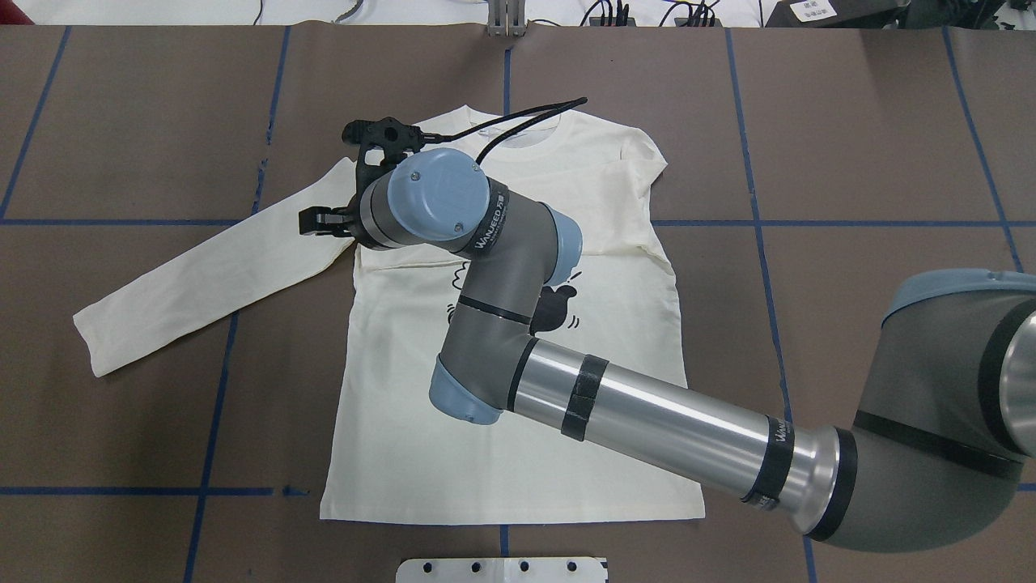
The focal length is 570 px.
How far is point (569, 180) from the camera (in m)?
0.93
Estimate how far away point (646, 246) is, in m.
0.87
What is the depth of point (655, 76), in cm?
100.8
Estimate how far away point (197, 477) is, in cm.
76.0
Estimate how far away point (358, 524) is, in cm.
73.9
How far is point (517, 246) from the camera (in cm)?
52.1
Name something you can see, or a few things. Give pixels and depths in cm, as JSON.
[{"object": "grey aluminium frame post", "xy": [506, 17], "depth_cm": 98.6}]
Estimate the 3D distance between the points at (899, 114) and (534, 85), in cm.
63.4
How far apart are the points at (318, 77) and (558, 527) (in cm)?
82.9
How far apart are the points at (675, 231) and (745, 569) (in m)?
0.48
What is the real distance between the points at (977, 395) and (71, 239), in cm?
114.2
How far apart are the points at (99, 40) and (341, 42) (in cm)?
43.8
